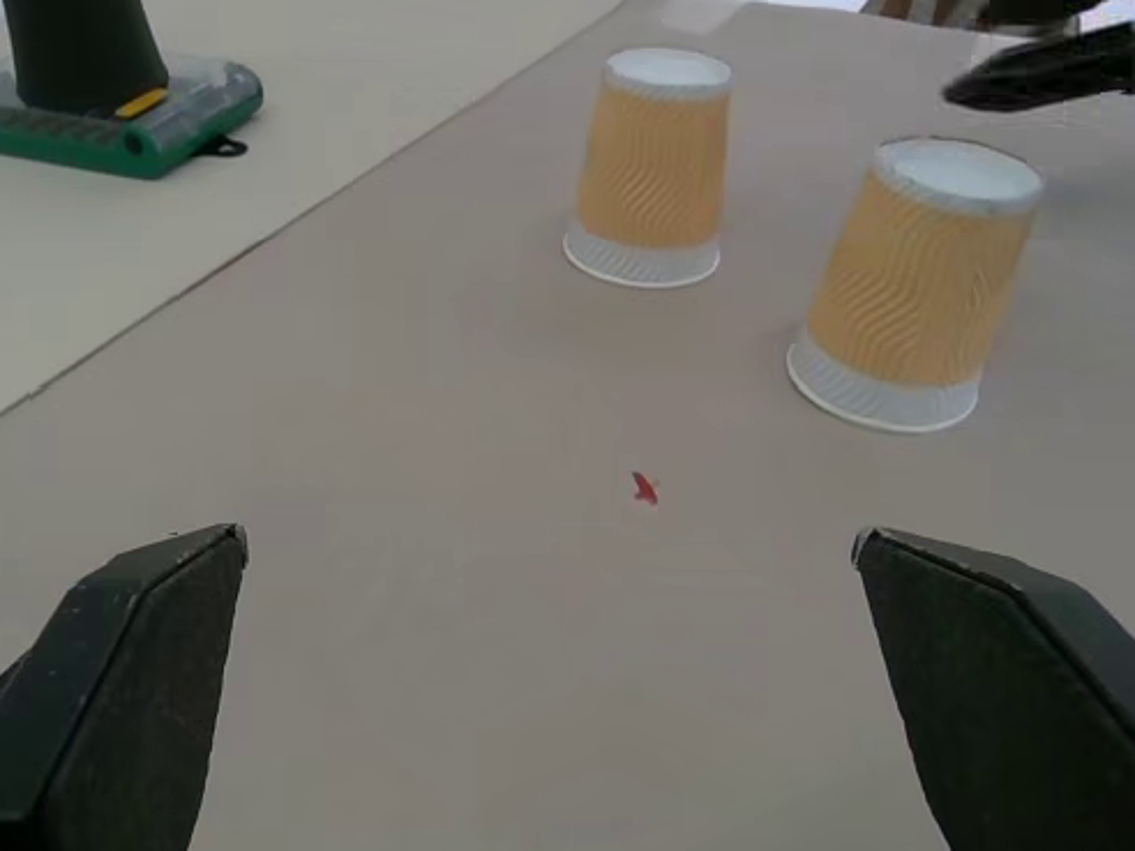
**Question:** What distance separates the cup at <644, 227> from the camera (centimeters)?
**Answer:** 38.1 centimeters

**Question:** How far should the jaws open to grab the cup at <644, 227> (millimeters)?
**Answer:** 57 millimeters

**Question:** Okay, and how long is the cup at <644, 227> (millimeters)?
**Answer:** 96 millimeters

